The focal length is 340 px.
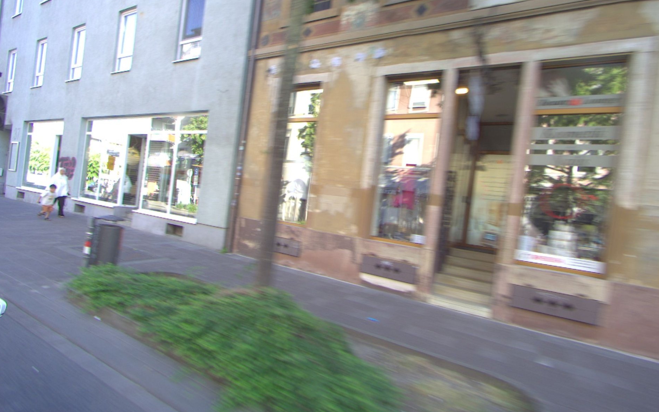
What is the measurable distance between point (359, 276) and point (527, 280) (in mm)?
2704

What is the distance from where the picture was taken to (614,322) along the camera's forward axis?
446 cm

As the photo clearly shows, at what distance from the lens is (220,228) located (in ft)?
27.0

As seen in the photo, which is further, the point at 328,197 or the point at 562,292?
the point at 328,197

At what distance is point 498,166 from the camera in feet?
26.9

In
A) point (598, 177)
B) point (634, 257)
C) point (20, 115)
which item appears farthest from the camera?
point (20, 115)

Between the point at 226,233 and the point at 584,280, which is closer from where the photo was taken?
the point at 584,280

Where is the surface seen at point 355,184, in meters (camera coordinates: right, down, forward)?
(0.50, -0.40, 6.57)

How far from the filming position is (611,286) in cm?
449

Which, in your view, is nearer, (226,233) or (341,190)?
(341,190)

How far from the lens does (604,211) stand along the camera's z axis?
922 centimetres

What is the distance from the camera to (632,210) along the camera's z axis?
175 inches

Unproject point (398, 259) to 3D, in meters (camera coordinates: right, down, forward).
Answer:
(1.20, 0.90, 5.97)

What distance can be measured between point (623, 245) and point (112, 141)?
52.6ft

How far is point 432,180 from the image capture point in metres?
5.89

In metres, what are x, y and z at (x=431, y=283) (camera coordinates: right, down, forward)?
(1.69, 1.24, 5.67)

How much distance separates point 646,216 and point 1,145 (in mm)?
24496

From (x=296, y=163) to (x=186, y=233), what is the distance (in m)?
3.52

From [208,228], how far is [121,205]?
444cm

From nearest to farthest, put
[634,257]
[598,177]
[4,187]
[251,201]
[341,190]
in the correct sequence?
[634,257]
[341,190]
[251,201]
[598,177]
[4,187]

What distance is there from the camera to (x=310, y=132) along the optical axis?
1009 cm

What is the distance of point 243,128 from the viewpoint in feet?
26.5

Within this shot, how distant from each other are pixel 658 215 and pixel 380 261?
12.4ft
